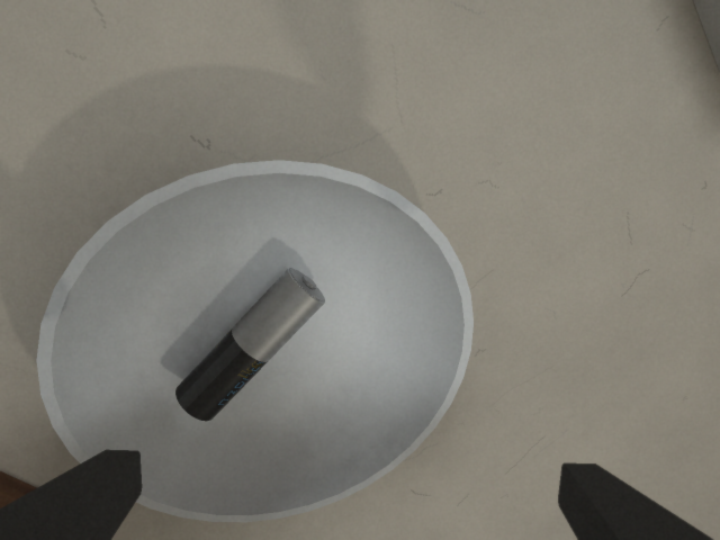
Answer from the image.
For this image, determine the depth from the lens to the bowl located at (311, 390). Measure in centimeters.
About 17.2 cm
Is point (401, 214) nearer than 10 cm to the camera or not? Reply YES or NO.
NO
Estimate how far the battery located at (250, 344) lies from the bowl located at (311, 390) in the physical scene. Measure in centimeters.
About 3.8 cm
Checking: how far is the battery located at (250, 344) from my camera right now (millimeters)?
About 142 mm
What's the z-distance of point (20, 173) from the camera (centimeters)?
About 12.6 cm
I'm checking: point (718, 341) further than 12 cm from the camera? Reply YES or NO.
YES
